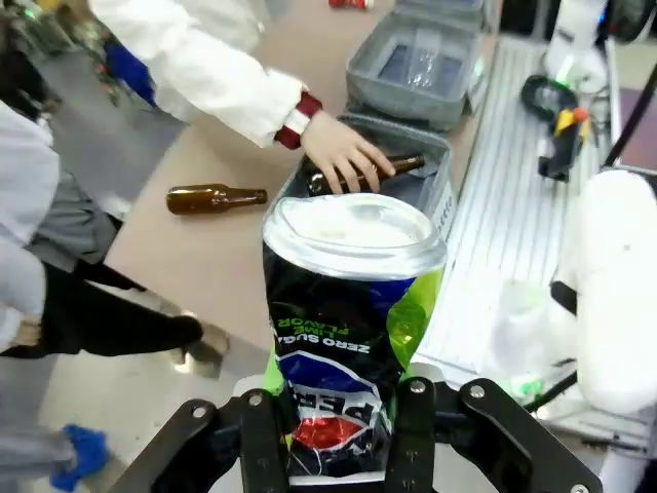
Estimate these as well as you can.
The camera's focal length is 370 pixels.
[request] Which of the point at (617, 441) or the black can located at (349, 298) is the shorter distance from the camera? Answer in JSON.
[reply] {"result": "black can located at (349, 298)"}
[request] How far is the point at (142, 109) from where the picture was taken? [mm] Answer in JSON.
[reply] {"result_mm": 2138}
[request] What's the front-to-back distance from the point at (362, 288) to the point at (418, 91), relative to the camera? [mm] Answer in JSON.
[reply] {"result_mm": 493}
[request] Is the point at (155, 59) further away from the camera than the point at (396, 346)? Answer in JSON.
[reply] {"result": true}
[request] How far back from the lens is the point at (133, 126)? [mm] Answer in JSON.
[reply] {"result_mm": 2075}
